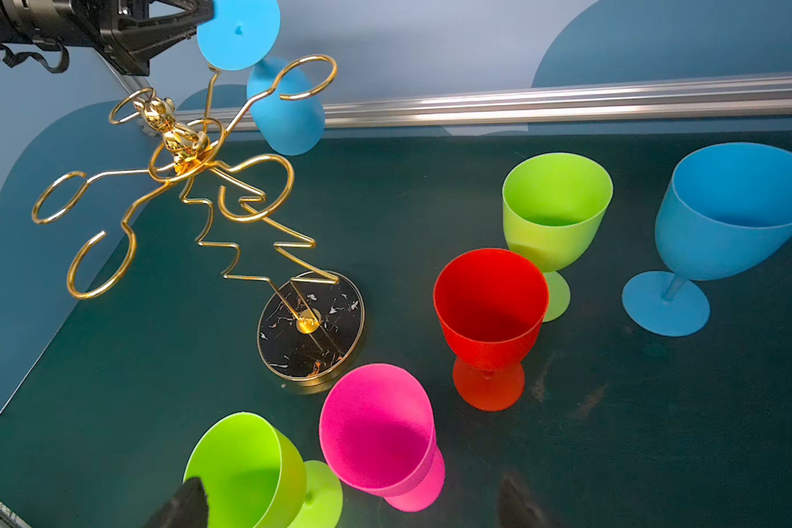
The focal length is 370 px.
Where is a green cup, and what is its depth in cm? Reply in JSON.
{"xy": [557, 188], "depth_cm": 36.5}
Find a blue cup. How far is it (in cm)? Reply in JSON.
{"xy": [746, 192], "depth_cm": 31.1}
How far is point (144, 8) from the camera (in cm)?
31.2
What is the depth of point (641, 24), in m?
0.457
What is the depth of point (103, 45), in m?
0.311
